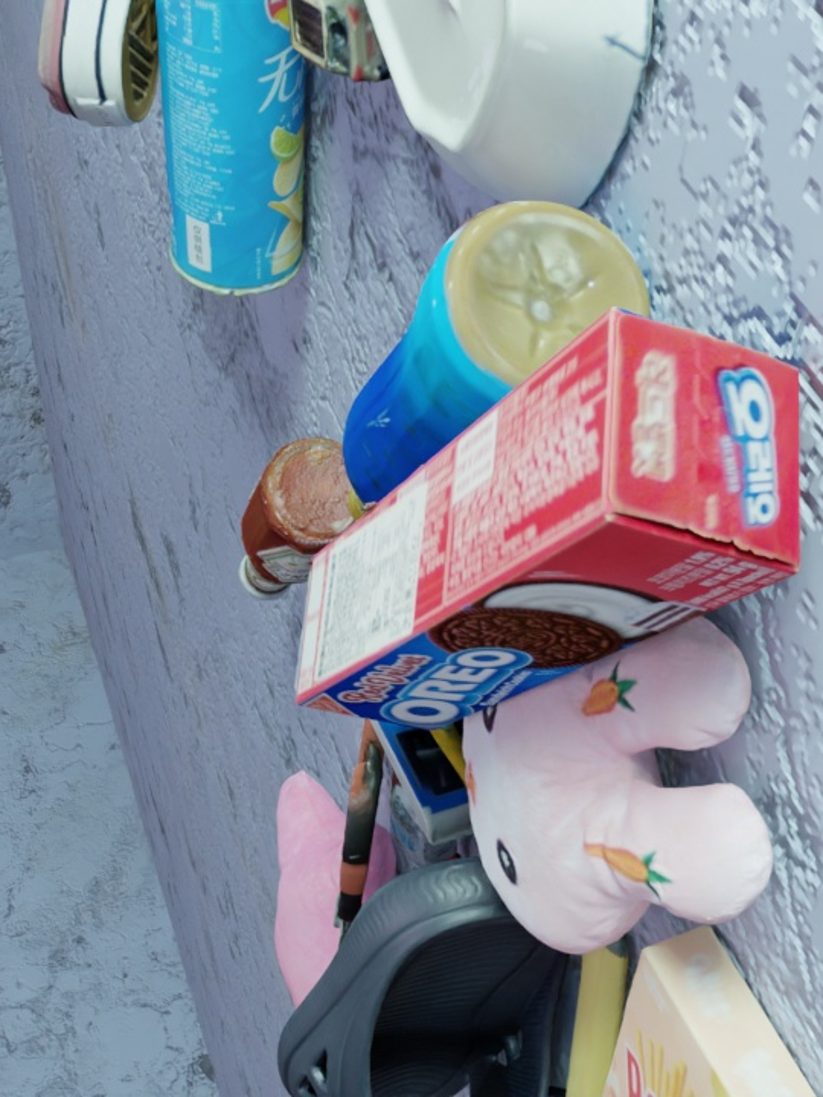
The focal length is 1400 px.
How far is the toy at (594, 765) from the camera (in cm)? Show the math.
Opposite edges: (463, 755), (752, 690)
Physical size ≈ 9.5 cm
Apparent size = √((752 − 463)² + (755 − 690)²) = 296 px
Distance from the camera = focal length × physical size ÷ apparent size = 1400 × 9.5 ÷ 296 = 44.9 cm
